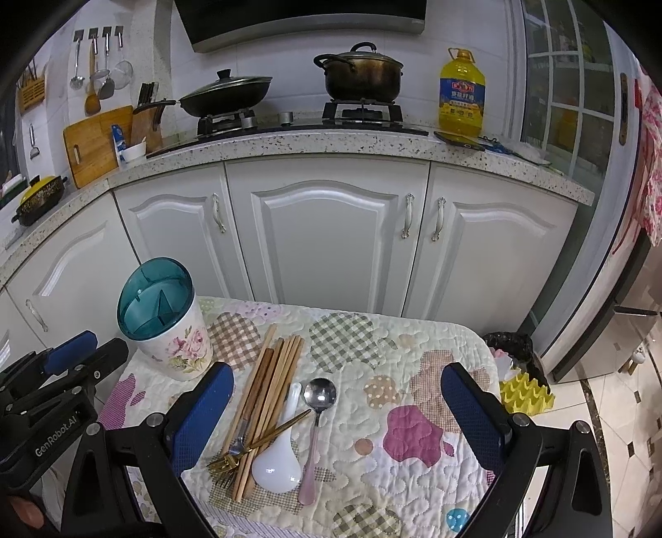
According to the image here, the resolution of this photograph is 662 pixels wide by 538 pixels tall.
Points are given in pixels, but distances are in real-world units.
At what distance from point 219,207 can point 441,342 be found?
1.833 ft

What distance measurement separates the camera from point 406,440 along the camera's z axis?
0.255 metres

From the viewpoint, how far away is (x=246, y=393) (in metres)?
0.302

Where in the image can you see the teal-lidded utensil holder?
[166, 319]

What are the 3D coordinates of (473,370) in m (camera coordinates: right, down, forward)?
(0.201, 0.110, 0.314)

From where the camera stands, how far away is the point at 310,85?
74.7cm

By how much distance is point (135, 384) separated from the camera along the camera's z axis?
11.61 inches

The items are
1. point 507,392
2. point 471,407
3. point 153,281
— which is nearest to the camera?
point 471,407

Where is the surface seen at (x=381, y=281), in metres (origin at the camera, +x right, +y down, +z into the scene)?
(0.123, -0.031, 0.652)

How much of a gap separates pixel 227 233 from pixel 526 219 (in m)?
0.748

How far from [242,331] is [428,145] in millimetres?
464

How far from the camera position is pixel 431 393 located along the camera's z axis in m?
0.300

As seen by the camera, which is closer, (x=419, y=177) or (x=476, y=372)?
(x=476, y=372)

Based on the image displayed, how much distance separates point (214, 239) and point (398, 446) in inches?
24.76

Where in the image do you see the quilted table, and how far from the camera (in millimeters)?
(414, 352), 351 millimeters

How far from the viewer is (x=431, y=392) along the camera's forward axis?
302mm

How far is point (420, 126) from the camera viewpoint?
0.740 metres

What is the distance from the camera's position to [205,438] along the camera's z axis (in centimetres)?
7.7
